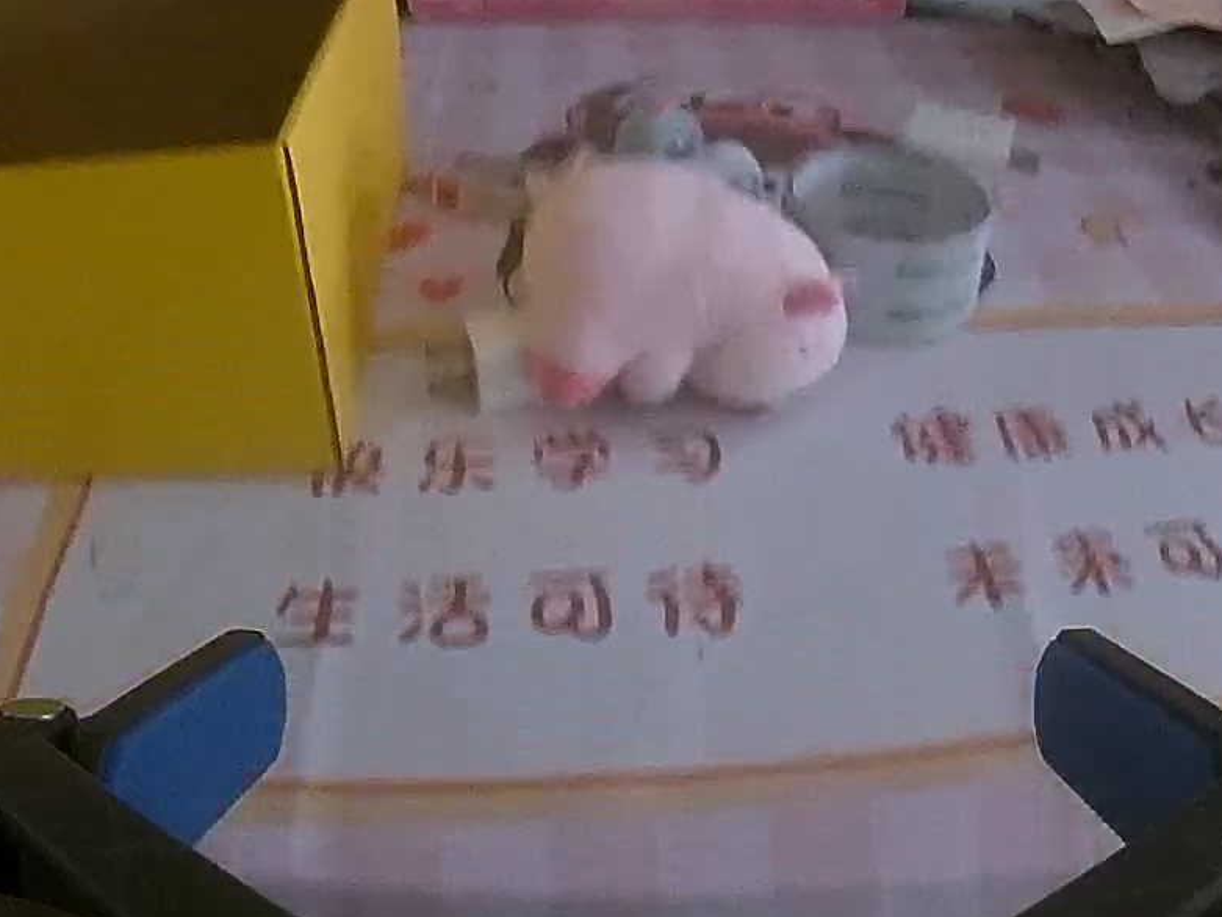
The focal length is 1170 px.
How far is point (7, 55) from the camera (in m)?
0.48
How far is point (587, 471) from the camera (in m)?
0.38
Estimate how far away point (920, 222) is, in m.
0.48
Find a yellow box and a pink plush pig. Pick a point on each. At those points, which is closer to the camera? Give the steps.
Yellow box: pixel (53, 276), depth ≈ 31.8 cm
Pink plush pig: pixel (672, 298), depth ≈ 36.9 cm
Compare the depths: 31.8 < 36.9
Closer to the camera: yellow box
